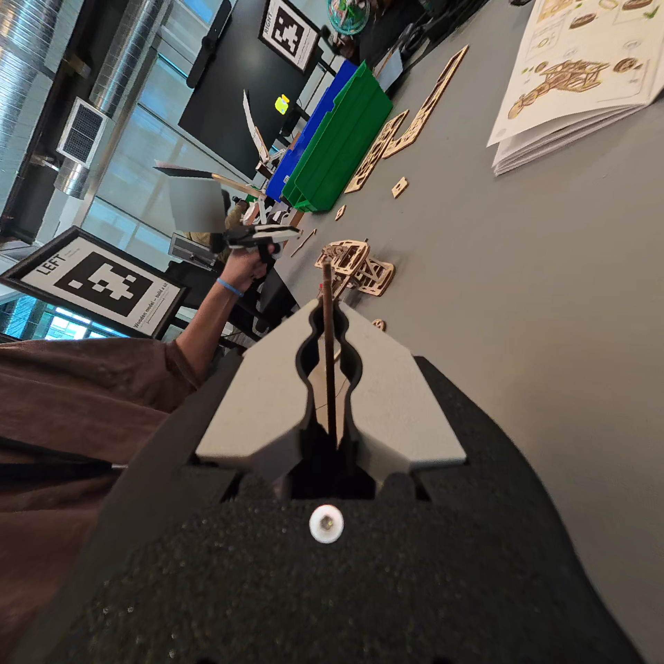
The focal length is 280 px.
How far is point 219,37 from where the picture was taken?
2.97m

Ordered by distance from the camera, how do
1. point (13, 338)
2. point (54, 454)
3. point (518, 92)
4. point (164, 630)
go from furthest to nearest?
point (13, 338)
point (54, 454)
point (518, 92)
point (164, 630)

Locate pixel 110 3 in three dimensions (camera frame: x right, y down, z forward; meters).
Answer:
(-2.709, -4.027, 3.413)

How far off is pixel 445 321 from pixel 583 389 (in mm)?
99

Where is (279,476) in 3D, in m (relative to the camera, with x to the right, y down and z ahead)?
(-0.014, 0.037, 0.072)

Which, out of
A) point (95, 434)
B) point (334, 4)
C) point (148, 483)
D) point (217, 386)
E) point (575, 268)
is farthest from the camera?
point (334, 4)

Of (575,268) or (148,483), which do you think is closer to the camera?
(148,483)

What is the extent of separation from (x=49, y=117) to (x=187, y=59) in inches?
78.47

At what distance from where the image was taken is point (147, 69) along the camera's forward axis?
3.97 m

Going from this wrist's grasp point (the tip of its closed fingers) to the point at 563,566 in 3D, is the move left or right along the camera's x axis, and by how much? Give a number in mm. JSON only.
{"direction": "right", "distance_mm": 40}

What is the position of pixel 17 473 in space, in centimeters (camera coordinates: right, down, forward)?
(-27.8, 12.5, 24.6)

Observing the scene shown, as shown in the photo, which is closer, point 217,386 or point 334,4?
point 217,386

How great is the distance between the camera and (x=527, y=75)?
8.60 inches

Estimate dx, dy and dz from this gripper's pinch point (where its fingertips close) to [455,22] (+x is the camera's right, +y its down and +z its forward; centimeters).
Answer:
(22.1, -53.7, 34.5)

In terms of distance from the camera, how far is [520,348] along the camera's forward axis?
0.527 ft

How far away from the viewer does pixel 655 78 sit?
16.4cm

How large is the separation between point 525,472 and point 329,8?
4.721ft

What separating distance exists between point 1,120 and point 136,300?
3265 mm

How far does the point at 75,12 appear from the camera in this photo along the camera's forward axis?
93.85 inches

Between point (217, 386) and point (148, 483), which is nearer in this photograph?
point (148, 483)

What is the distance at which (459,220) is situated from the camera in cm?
25.8

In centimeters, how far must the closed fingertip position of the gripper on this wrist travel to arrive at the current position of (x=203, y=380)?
52.0

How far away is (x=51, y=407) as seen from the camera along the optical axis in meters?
0.32

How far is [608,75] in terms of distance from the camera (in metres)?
0.18

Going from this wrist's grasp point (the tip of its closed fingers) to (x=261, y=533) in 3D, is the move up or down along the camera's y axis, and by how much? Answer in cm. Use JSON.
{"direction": "down", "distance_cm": 5.0}

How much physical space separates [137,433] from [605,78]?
538mm

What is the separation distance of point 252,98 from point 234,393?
4.36 meters
